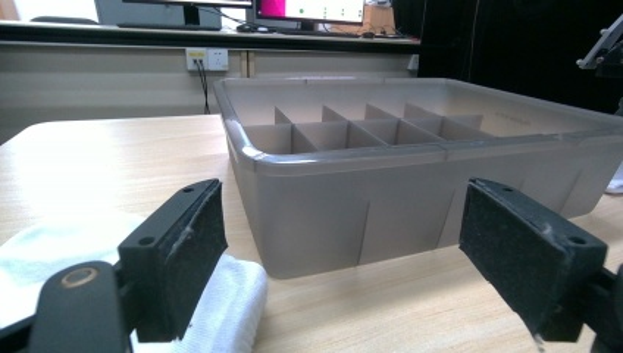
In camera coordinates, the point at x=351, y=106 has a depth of 39.0 centimeters.
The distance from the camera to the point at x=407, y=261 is 20.5 centimeters.
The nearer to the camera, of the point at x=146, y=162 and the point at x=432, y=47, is the point at x=146, y=162.
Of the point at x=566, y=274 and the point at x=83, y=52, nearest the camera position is the point at x=566, y=274.
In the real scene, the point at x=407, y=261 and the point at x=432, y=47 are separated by 134.5 centimeters, point to point.
